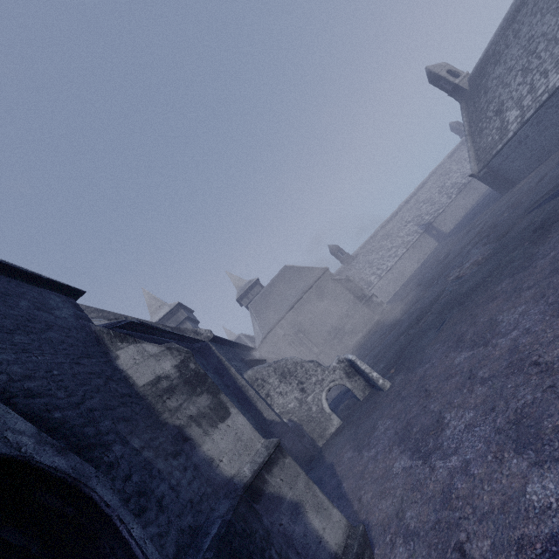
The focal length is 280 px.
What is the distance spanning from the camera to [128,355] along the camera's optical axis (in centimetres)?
541

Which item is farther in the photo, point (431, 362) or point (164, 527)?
point (431, 362)

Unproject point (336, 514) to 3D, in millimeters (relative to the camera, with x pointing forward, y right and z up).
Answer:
(5020, 1027, -4227)

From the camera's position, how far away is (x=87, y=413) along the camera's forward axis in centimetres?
360

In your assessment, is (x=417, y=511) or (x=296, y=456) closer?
(x=417, y=511)

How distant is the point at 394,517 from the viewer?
5.04m

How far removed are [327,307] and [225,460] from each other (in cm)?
2526

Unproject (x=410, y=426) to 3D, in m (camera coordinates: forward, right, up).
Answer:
(7.04, 3.31, -3.70)

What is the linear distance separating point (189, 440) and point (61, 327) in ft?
9.63

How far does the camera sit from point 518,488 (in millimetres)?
3553

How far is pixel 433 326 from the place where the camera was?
12.0 metres

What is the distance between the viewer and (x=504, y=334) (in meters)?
6.65

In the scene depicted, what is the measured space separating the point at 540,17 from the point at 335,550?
29.7 m

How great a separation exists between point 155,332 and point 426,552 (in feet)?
27.8

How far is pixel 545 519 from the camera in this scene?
3.05 meters

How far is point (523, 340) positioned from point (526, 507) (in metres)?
3.66

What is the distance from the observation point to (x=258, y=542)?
3779 mm

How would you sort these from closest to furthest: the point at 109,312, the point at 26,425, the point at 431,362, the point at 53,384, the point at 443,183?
the point at 26,425
the point at 53,384
the point at 431,362
the point at 109,312
the point at 443,183

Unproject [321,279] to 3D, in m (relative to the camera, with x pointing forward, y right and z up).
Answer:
(30.03, 4.55, 0.05)

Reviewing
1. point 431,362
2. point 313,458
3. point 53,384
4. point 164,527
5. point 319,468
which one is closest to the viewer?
point 164,527

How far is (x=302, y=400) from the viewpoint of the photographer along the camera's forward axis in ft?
42.0

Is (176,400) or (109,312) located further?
(109,312)

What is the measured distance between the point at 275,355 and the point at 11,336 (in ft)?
85.8
